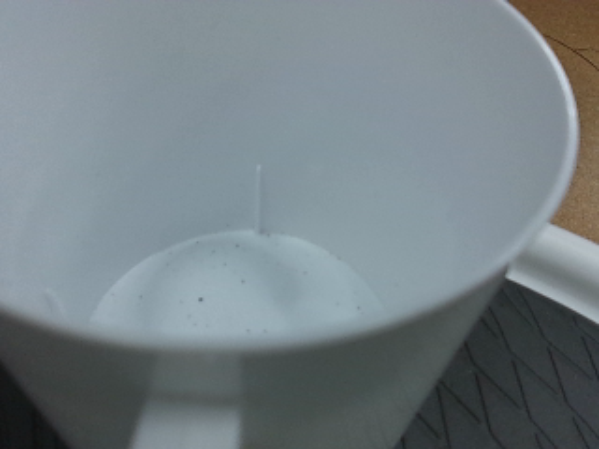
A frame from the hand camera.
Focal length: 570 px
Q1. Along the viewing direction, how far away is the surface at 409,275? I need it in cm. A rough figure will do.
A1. Approximately 11 cm

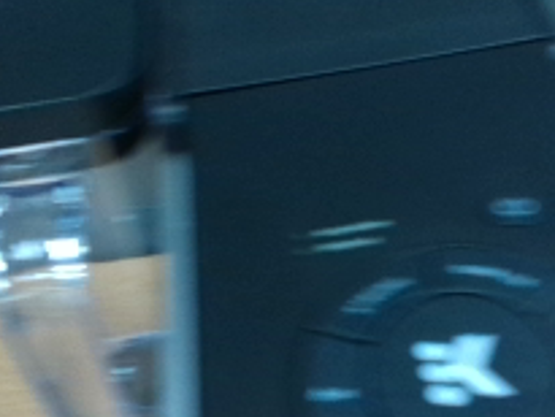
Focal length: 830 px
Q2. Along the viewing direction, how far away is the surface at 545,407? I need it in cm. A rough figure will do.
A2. Approximately 16 cm

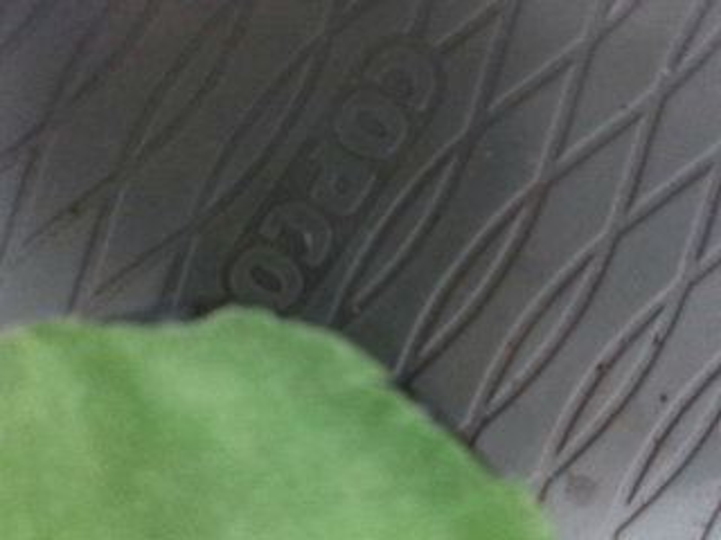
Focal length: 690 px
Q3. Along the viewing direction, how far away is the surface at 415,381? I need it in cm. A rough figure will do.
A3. Approximately 8 cm

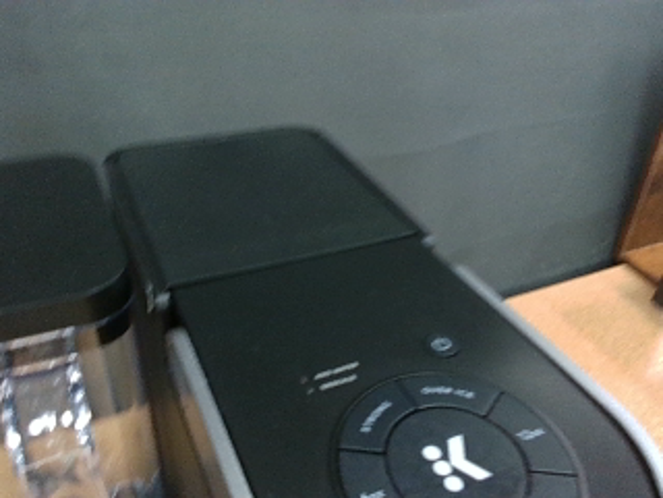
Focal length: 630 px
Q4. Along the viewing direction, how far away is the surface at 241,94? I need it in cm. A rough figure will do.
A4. Approximately 51 cm

